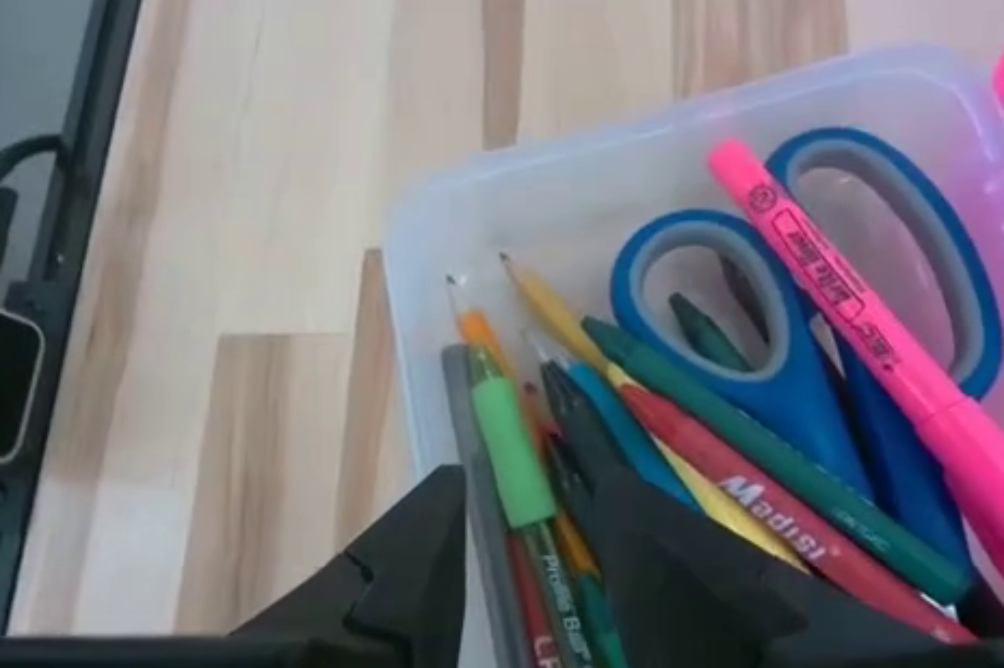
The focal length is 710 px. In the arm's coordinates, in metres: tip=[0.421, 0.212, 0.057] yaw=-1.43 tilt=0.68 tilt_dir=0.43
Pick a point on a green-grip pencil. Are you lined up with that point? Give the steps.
Green-grip pencil: pixel (503, 463)
Going straight down, the gripper lands at: (561, 518)
Offset right in the image ~ -0.012 m
Offset up in the image ~ 0.012 m
Image right, in the arm's axes = (cos(yaw), sin(yaw)) = (cos(-1.43), sin(-1.43)) = (0.140, -0.990)
Image up, in the arm's axes = (-sin(yaw), cos(yaw)) = (0.990, 0.140)
Move = offset right * image right + offset up * image up = -0.012 * (0.140, -0.990) + 0.012 * (0.990, 0.140) = (0.010, 0.014) m
Target = tip + move = (0.421, 0.212) + (0.010, 0.014) = (0.431, 0.226) m
Length of the move = sqrt(0.010**2 + 0.014**2) = 0.017 m
Lined up (within 0.02 m)? 0.017 < 0.02, so yes
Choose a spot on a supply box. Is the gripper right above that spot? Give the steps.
Supply box: pixel (420, 303)
Going straight down, the gripper lands at: (561, 518)
Offset right in the image ~ -0.039 m
Offset up in the image ~ 0.061 m
Image right, in the arm's axes = (cos(yaw), sin(yaw)) = (cos(-1.43), sin(-1.43)) = (0.140, -0.990)
Image up, in the arm's axes = (-sin(yaw), cos(yaw)) = (0.990, 0.140)
Move = offset right * image right + offset up * image up = -0.039 * (0.140, -0.990) + 0.061 * (0.990, 0.140) = (0.055, 0.047) m
Target = tip + move = (0.421, 0.212) + (0.055, 0.047) = (0.476, 0.259) m
Length of the move = sqrt(0.055**2 + 0.047**2) = 0.072 m
Lined up (within 0.02 m)? 0.072 >= 0.02, so no
